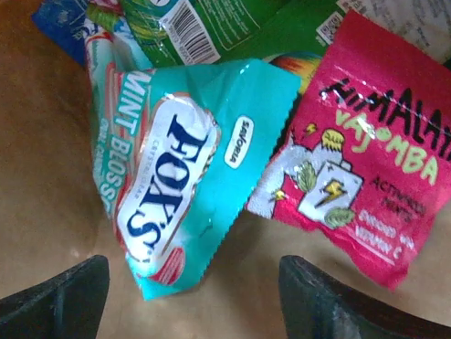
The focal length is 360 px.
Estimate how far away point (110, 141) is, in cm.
18.6
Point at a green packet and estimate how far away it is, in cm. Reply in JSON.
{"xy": [222, 23], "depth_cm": 18.2}
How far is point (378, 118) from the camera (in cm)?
16.0
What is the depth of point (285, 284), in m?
0.139
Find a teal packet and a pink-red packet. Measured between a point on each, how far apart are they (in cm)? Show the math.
Teal packet: pixel (177, 174), depth ≈ 17.0 cm
Pink-red packet: pixel (368, 174), depth ≈ 16.5 cm
Gap in the image plane ≈ 8.8 cm
Depth gap = 17.0 − 16.5 = 0.5 cm
Distance = √(gap in the image plane² + depth gap²) = √(8.8² + 0.5²) = 8.8 cm
